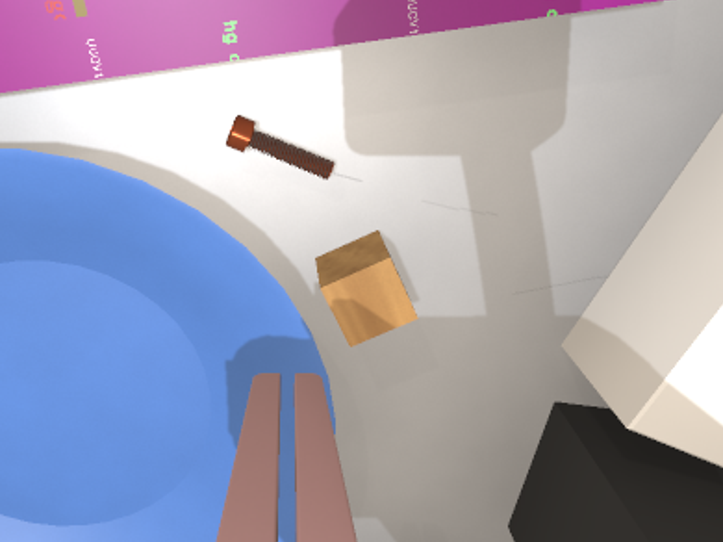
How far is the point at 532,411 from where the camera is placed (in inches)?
9.32

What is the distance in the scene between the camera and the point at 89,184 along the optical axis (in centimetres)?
16.1

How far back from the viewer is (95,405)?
0.686 feet

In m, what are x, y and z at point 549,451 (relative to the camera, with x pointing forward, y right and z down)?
(0.234, 0.063, 0.061)

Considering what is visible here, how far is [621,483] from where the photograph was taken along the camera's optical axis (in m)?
0.201

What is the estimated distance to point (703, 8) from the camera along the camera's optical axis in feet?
0.610

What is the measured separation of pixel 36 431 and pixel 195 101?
123 millimetres

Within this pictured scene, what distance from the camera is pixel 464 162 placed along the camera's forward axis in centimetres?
19.5

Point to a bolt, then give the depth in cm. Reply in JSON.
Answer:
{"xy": [277, 147], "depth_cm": 17.9}

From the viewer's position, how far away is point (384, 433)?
0.765 ft

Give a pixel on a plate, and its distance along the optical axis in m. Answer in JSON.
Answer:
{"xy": [2, 396], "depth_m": 0.203}

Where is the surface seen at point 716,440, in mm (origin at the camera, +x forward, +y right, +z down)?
(192, 95, 45)

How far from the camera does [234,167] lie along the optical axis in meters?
0.186

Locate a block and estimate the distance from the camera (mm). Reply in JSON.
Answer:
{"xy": [364, 288], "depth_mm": 184}
